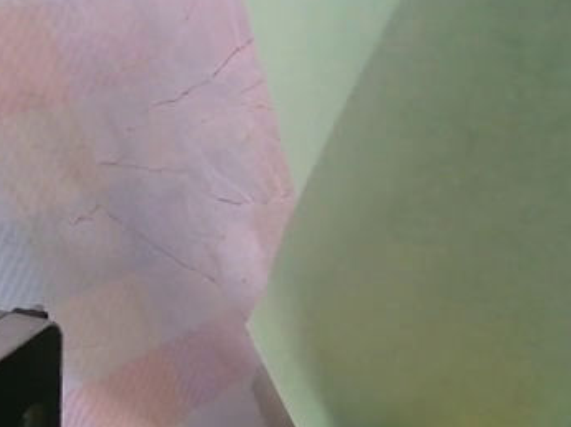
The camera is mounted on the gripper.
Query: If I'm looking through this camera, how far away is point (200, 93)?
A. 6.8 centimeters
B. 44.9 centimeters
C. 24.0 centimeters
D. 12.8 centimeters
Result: D
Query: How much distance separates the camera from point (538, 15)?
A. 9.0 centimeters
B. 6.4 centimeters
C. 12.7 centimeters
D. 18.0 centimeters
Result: B
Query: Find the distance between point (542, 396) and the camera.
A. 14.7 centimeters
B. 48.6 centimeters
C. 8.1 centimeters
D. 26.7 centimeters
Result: C
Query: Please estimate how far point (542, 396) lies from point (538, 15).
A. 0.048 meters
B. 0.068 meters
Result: A
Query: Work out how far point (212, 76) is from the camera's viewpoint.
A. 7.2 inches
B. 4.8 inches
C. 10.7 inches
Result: B
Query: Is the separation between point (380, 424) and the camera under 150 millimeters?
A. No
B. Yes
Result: B
